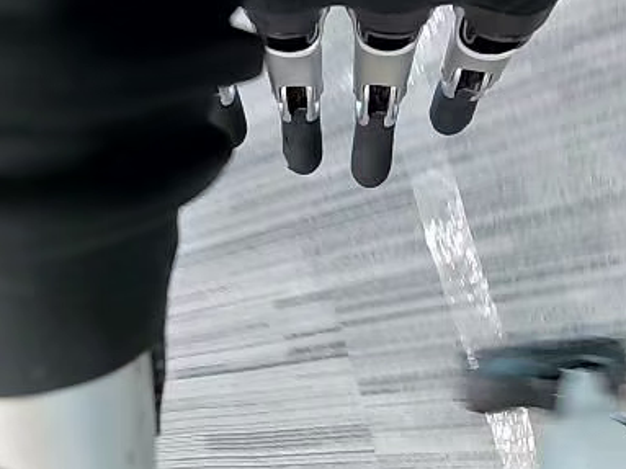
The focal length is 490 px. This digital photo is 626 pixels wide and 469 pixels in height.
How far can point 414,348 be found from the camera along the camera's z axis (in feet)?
2.059

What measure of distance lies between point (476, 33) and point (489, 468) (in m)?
0.632

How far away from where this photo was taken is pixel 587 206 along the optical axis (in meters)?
0.510

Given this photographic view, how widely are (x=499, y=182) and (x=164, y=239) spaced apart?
1.760 ft

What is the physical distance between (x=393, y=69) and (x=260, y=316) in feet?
2.075

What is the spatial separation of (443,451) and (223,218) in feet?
1.413

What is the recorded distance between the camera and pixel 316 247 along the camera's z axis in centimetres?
66.3

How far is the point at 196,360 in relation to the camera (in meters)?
0.808

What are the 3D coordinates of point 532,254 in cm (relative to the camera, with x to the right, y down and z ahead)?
(24.5, 2.1, 54.1)

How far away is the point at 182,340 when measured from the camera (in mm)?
816

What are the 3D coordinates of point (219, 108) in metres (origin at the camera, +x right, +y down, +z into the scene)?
(-0.026, -0.036, 0.138)

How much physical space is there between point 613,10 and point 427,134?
0.734ft

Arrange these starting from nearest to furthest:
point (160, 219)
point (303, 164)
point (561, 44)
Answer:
point (160, 219) → point (303, 164) → point (561, 44)

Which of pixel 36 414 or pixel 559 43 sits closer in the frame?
pixel 36 414

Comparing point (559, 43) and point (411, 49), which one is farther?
point (559, 43)

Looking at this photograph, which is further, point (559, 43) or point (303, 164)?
point (559, 43)

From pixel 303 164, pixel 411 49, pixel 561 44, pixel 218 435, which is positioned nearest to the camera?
pixel 411 49

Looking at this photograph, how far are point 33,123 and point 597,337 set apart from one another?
1.971ft

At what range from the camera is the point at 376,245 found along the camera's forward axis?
0.623 metres

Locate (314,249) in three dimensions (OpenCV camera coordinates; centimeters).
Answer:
(0.3, 1.9, 66.4)

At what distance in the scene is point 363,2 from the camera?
2.87 inches

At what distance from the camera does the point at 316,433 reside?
0.727 metres

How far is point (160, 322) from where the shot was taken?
0.066 metres
